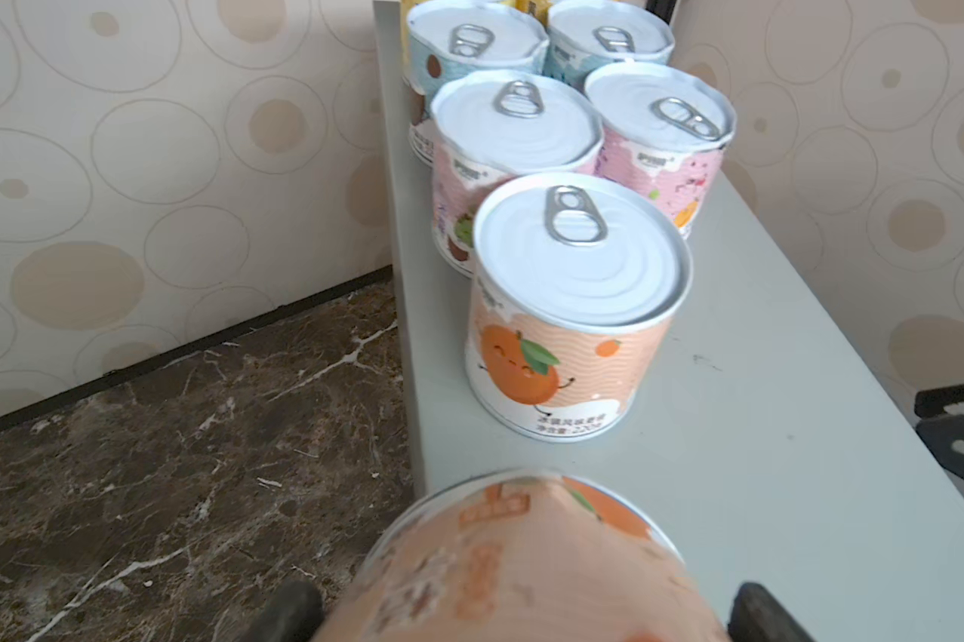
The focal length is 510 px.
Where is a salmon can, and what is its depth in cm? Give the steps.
Location: (517, 124)
Edge pixels: (432, 199), (569, 87)
Apparent span = √((569 - 432)² + (199 - 87)²) = 177 px
Physical span ≈ 8.2 cm
Distance from the camera = focal length × physical span / apparent span = 510 × 8.2 / 177 = 23.6 cm
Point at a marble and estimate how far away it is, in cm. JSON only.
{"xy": [34, 582], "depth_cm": 43.8}
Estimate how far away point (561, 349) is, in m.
0.157
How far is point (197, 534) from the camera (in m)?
0.479
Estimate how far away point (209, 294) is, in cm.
61.1
